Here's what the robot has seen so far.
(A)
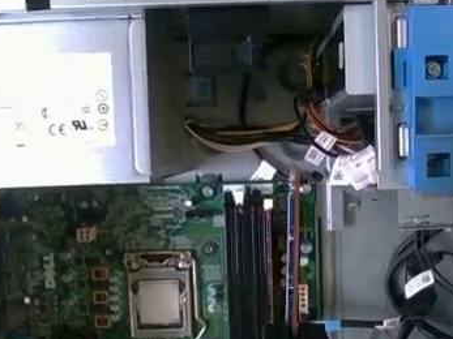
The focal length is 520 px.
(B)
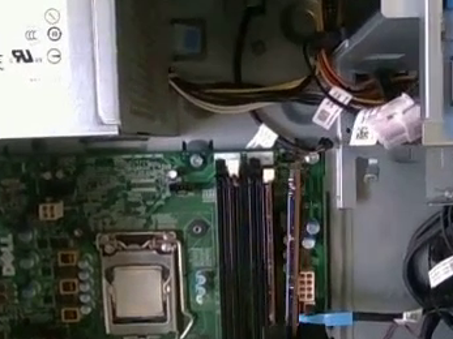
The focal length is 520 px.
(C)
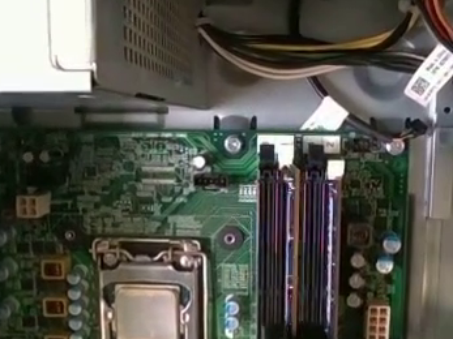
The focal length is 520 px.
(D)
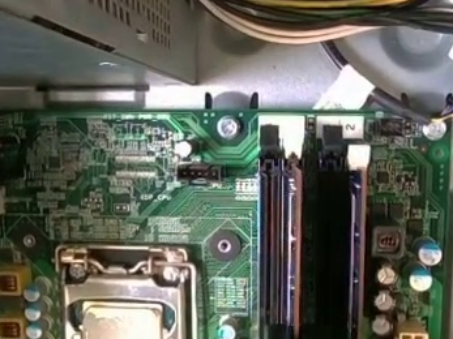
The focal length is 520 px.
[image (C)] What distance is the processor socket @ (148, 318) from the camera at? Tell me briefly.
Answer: Looks like 23.9 centimeters.
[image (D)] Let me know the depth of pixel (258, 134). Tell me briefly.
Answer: 18.5 centimeters, roughly.
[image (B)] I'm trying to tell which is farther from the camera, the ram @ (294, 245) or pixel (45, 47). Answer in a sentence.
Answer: The ram @ (294, 245) is deeper.
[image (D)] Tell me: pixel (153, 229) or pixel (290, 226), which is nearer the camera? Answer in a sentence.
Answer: Pixel (290, 226) is closer.
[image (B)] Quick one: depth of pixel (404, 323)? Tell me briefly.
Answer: 31.3 centimeters, roughly.
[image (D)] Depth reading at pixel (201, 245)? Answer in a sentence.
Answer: That's 19.1 centimeters.
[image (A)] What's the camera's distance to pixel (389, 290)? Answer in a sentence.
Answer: The camera is 38.9 centimeters from pixel (389, 290).
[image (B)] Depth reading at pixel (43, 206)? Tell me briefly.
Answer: 32.2 centimeters or so.
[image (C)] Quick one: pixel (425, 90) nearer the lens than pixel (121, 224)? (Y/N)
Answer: Y.
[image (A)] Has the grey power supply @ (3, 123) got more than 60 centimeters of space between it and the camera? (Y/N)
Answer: N.
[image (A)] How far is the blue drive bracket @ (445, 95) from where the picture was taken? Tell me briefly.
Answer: Estimated at 22.2 centimeters.
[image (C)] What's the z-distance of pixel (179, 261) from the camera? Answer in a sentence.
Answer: It's about 23.8 centimeters away.
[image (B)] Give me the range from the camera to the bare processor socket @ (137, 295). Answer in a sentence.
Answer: Its depth is about 32.6 centimeters.
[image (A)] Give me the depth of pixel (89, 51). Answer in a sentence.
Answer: It's about 24.3 centimeters away.
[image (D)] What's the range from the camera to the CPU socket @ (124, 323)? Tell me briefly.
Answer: Roughly 19.3 centimeters from the viewpoint.
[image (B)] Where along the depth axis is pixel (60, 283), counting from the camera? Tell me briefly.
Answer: 32.6 centimeters from the camera.
